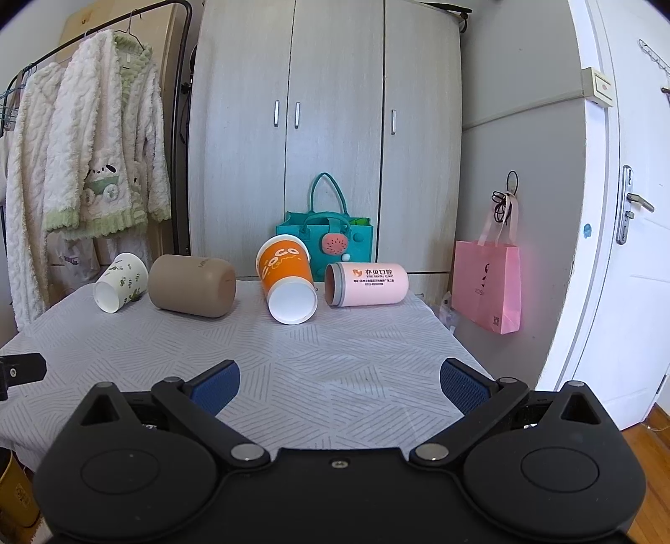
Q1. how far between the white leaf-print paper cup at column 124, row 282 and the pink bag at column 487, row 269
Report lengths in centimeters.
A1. 96.0

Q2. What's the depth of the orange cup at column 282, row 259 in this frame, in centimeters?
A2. 40.7

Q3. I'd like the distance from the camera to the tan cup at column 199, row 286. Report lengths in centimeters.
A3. 35.2

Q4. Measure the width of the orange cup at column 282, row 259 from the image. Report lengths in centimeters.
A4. 6.5

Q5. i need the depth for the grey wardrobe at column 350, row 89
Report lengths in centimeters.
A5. 96.9

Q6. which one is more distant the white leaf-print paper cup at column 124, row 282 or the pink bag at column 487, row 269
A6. pink bag

